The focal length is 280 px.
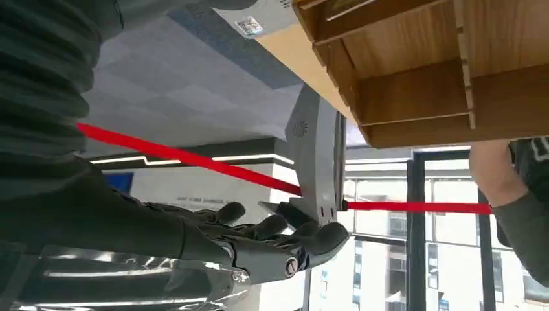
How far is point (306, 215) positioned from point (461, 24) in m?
1.198

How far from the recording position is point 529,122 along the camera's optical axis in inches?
8.80

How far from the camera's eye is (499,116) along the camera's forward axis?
23.7 centimetres

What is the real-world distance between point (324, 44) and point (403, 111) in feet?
0.323

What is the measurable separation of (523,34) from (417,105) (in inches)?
3.49

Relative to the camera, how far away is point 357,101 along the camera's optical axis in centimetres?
28.5

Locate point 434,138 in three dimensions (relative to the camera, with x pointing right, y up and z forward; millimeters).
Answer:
(152, 18, 266)

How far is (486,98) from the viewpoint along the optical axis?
0.808ft

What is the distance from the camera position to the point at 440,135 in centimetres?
26.3

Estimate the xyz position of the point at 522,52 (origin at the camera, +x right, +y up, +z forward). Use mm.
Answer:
(204, 86, 229)

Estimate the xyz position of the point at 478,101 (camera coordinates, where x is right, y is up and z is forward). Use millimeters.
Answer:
(183, 50, 249)

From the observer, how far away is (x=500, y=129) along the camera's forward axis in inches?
9.18

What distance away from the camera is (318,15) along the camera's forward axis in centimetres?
22.9

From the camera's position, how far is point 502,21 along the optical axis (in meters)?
0.212

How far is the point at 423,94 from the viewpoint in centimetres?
25.6
